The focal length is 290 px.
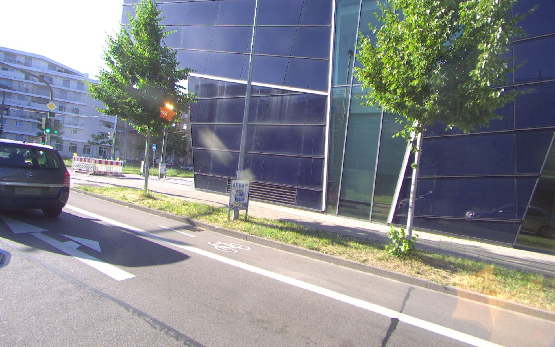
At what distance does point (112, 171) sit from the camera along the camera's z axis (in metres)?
21.3

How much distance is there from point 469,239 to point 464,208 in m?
0.97

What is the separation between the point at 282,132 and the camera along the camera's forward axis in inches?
518

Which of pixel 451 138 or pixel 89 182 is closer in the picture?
pixel 451 138

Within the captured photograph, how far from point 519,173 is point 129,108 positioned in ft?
43.1

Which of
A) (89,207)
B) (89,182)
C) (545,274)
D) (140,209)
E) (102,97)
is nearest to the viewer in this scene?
(545,274)

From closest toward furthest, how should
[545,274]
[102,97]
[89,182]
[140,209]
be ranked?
[545,274] < [140,209] < [102,97] < [89,182]

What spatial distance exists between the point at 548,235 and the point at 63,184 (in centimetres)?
2071

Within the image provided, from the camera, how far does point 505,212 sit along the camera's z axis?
8.86 m

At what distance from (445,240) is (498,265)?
2.28 m

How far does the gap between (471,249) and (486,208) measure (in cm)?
203

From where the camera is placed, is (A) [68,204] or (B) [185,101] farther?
(B) [185,101]

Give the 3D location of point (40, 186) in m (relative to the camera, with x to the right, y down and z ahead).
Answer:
(-4.81, 0.11, 5.75)

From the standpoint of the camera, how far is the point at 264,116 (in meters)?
13.8

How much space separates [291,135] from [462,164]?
670 cm

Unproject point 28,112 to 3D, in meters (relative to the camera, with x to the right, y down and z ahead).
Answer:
(-56.53, -15.07, 64.50)

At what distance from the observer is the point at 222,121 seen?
49.9ft

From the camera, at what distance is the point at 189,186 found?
1878 centimetres

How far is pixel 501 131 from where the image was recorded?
9.03m

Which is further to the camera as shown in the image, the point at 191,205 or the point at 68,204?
the point at 191,205

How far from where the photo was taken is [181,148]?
76694 millimetres

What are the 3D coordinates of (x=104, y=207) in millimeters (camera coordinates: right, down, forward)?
(-5578, 796, 9139)

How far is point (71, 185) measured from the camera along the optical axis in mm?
6303
